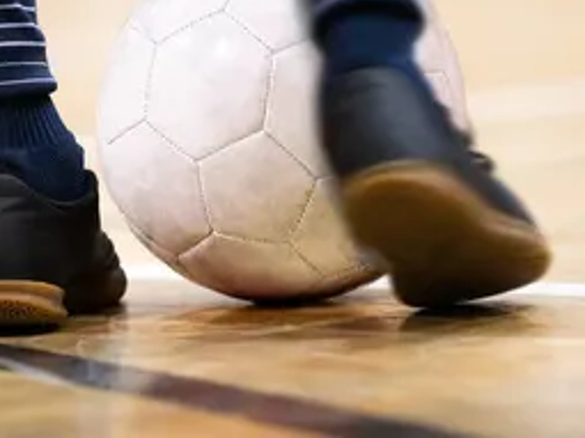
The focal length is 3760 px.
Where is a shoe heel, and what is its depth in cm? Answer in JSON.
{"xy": [3, 306], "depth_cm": 209.3}
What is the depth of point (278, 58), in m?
2.22
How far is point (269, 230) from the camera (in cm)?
219.1
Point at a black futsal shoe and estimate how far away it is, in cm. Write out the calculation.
Pixel: (425, 193)
Endpoints: (331, 79), (501, 292)
Size in pixels = sqrt((501 - 331)^2 + (292 - 79)^2) = 273 px
Real size: about 14.0 cm
Depth = focal length * real size / size in pixels = 3760 * 14.0 / 273 = 192.8 cm
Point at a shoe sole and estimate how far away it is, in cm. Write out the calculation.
Pixel: (439, 235)
Endpoints: (342, 191), (537, 278)
Size in pixels = sqrt((537 - 342)^2 + (278 - 191)^2) = 214 px
Real size: about 11.0 cm
Depth = focal length * real size / size in pixels = 3760 * 11.0 / 214 = 193.3 cm
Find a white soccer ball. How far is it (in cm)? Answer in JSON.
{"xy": [235, 129], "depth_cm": 220.3}
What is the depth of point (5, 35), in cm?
215.3
